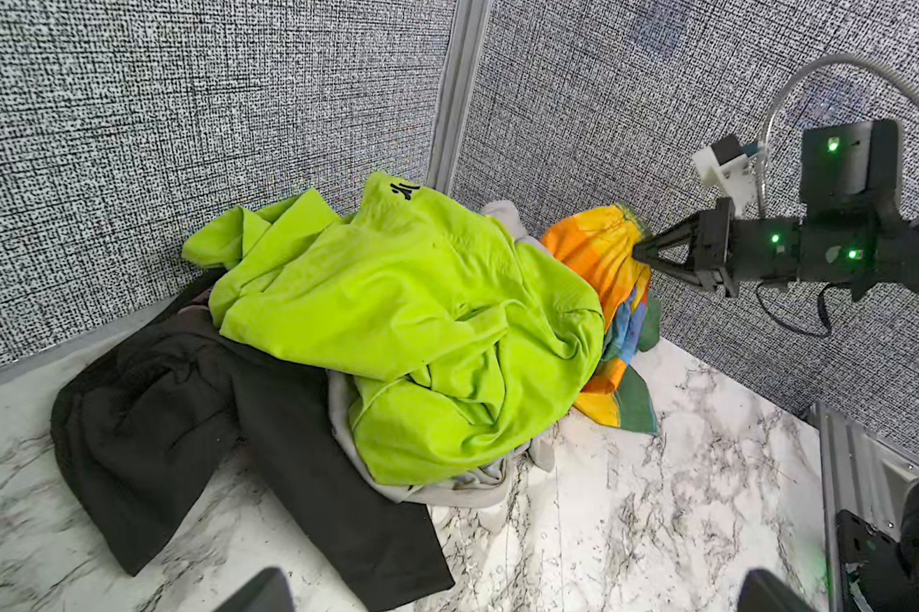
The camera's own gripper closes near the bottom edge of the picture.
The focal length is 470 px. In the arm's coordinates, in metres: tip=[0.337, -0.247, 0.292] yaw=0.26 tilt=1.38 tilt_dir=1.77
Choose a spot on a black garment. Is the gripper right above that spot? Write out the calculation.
Black garment: pixel (184, 393)
Where the gripper would land: below the image
Error right in the image ≈ -0.183 m
Error up in the image ≈ 0.200 m
Image right, in the arm's axes = (cos(yaw), sin(yaw)) = (cos(0.26), sin(0.26)) = (0.966, 0.257)
Image up, in the arm's axes = (-sin(yaw), cos(yaw)) = (-0.257, 0.966)
Move = error right * image right + error up * image up = -0.183 * (0.966, 0.257) + 0.200 * (-0.257, 0.966) = (-0.228, 0.146) m
Goal = tip + move = (0.337, -0.247) + (-0.228, 0.146) = (0.109, -0.101) m
Length of the move = sqrt((-0.228)^2 + 0.146^2) = 0.271 m
Lined up (within 0.02 m)? 0.271 >= 0.02, so no
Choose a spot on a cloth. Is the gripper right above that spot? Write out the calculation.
Cloth: pixel (408, 296)
Where the gripper would land: below the image
Error right in the image ≈ -0.041 m
Error up in the image ≈ 0.284 m
Image right, in the arm's axes = (cos(yaw), sin(yaw)) = (cos(0.26), sin(0.26)) = (0.966, 0.257)
Image up, in the arm's axes = (-sin(yaw), cos(yaw)) = (-0.257, 0.966)
Move = error right * image right + error up * image up = -0.041 * (0.966, 0.257) + 0.284 * (-0.257, 0.966) = (-0.113, 0.264) m
Goal = tip + move = (0.337, -0.247) + (-0.113, 0.264) = (0.224, 0.017) m
Length of the move = sqrt((-0.113)^2 + 0.264^2) = 0.287 m
Lined up (within 0.02 m)? 0.287 >= 0.02, so no
